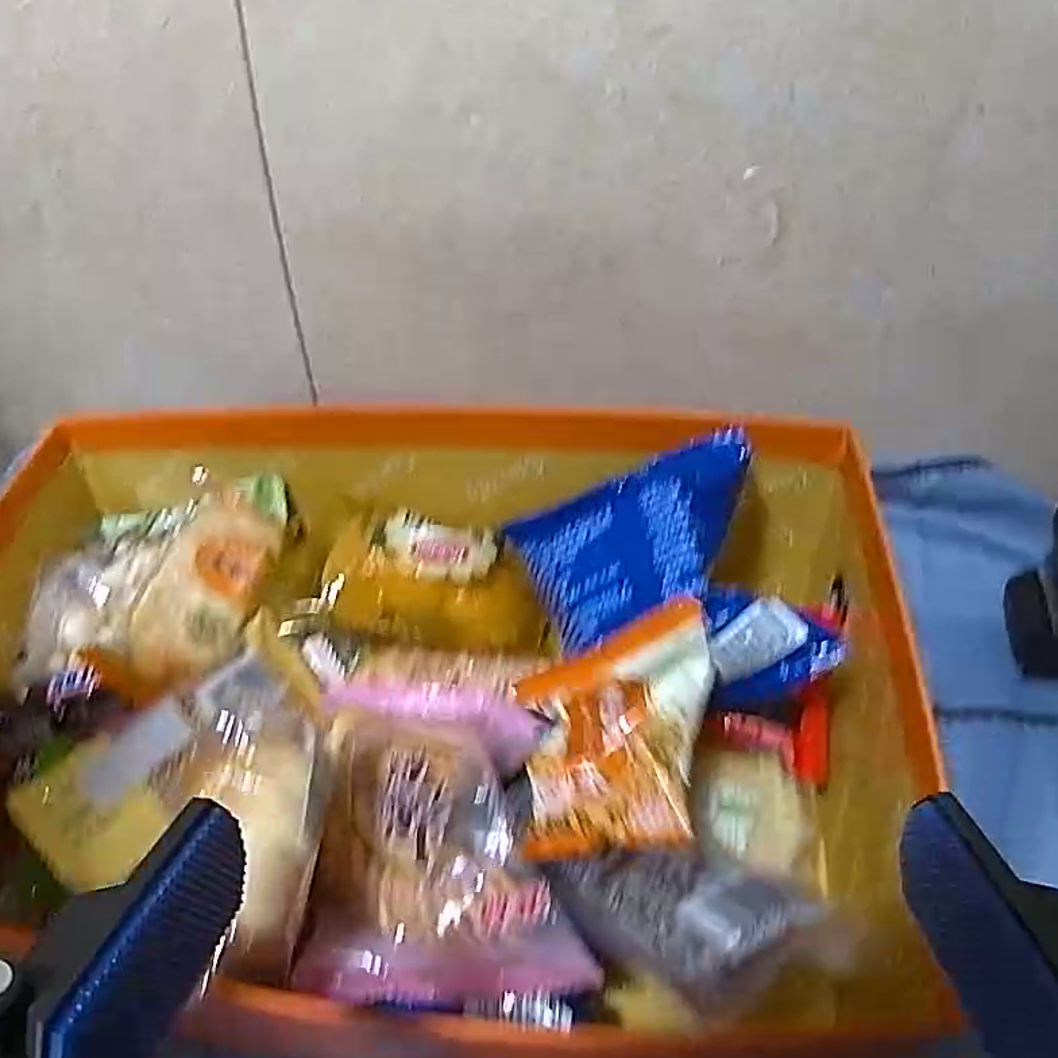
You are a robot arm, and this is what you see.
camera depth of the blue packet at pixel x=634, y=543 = 26.2 cm
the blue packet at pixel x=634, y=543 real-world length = 7.3 cm
